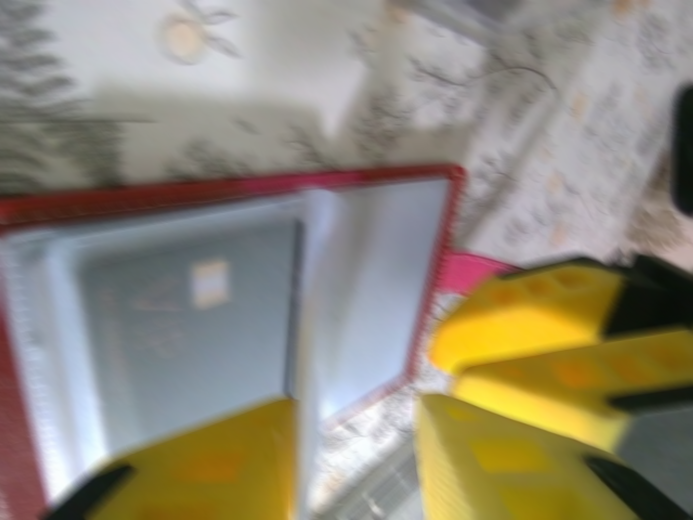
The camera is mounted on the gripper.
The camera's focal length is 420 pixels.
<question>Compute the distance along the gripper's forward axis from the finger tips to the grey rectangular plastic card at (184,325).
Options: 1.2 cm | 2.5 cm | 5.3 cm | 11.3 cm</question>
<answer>1.2 cm</answer>
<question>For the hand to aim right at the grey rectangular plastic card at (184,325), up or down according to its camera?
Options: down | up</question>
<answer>up</answer>
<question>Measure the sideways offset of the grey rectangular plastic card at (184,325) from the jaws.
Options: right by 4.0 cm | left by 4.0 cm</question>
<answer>left by 4.0 cm</answer>
